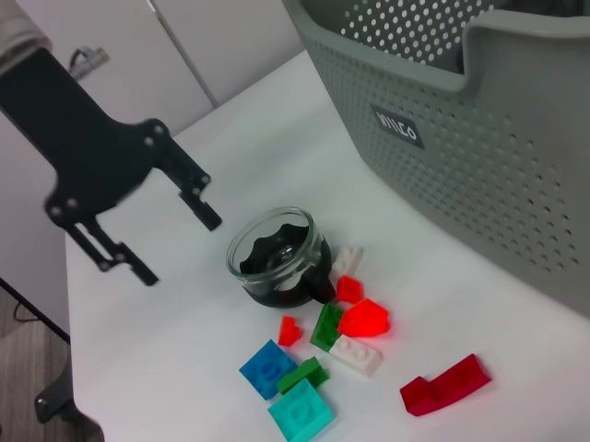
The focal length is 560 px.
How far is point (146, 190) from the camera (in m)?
0.703
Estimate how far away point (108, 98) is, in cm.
73.1
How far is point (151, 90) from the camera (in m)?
0.750
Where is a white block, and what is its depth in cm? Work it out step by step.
Pixel: (355, 354)
Edge pixels: (333, 344), (377, 366)
Apparent size = √((377 − 333)² + (366 − 344)²) = 49 px
Real size ≈ 3.3 cm
Depth = focal length × real size ÷ apparent size = 560 × 3.3 ÷ 49 = 37.7 cm
